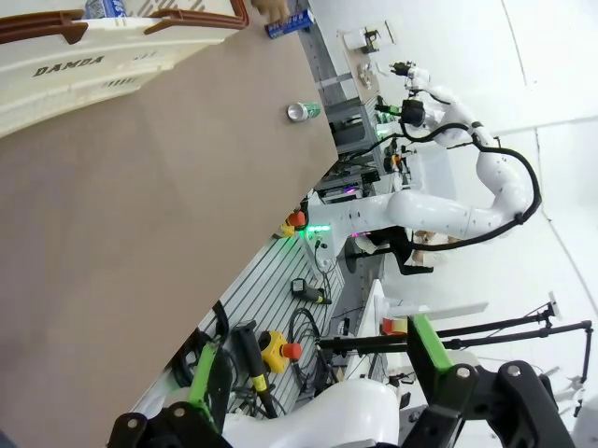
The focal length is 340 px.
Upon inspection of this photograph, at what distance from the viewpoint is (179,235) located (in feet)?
1.622

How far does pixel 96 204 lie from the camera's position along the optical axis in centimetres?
35.7

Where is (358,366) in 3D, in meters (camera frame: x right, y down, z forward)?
(0.221, 0.458, 1.077)

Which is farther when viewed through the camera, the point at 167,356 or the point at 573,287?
the point at 573,287

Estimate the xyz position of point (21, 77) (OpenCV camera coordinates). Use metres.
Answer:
(-0.189, -0.107, 0.162)

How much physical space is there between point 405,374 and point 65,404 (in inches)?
57.43

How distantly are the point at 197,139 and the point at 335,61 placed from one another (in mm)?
3943

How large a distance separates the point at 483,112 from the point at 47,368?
14.100ft

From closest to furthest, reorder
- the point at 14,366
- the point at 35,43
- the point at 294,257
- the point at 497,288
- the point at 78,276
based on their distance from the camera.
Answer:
the point at 35,43 < the point at 14,366 < the point at 78,276 < the point at 294,257 < the point at 497,288

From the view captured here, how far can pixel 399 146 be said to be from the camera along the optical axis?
2792 mm

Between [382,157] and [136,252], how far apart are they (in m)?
2.483

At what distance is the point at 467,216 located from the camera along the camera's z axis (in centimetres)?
95.4

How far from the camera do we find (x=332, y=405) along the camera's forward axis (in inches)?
15.34

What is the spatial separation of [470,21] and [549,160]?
188.5 centimetres

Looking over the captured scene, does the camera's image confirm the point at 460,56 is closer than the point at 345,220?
No

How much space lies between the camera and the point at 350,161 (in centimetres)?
298.4

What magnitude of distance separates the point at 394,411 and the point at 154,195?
0.446 metres

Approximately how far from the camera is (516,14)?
8.829 feet

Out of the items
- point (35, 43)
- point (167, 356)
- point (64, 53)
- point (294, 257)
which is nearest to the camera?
point (35, 43)

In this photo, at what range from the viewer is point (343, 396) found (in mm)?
396

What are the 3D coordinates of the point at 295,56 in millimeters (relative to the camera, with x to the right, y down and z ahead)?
(9, -618, 1086)

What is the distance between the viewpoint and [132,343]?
378mm
